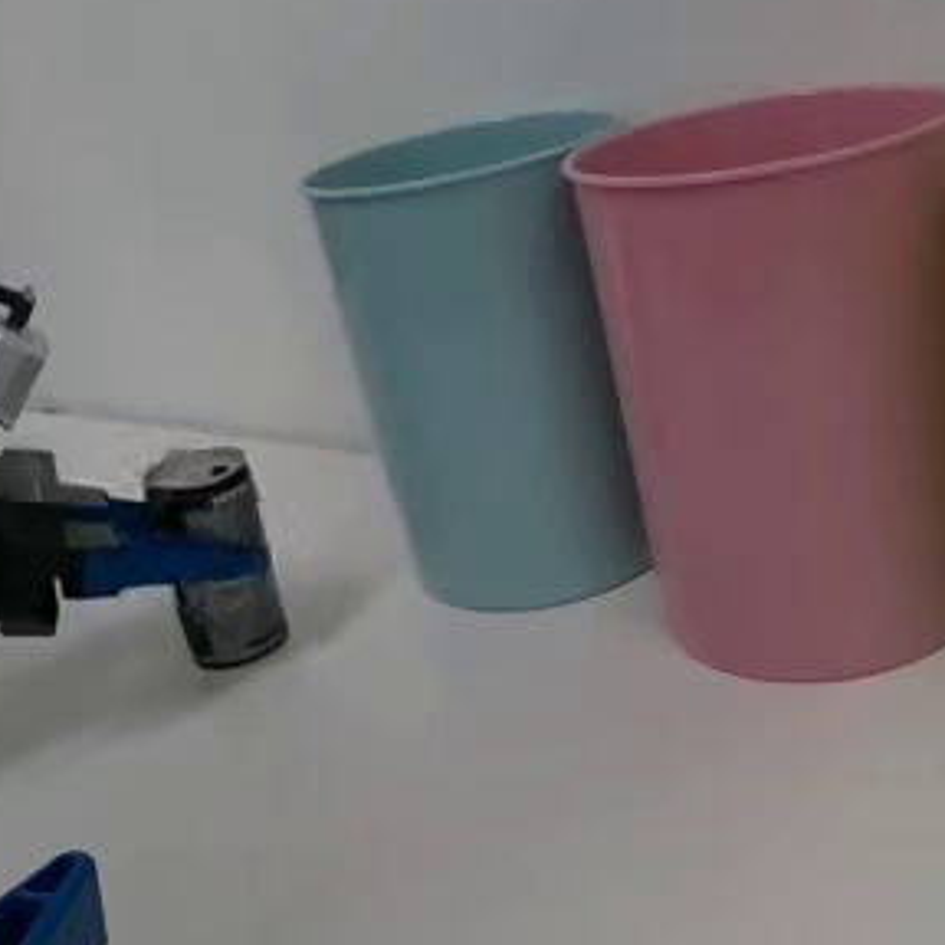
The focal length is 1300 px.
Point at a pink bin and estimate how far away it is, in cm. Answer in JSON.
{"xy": [785, 339], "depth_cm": 44.8}
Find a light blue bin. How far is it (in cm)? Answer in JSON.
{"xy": [467, 310], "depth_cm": 55.2}
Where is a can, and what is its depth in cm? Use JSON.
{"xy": [218, 490], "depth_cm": 58.3}
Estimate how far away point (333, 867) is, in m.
0.471
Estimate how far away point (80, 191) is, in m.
0.914
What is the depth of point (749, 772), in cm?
47.3
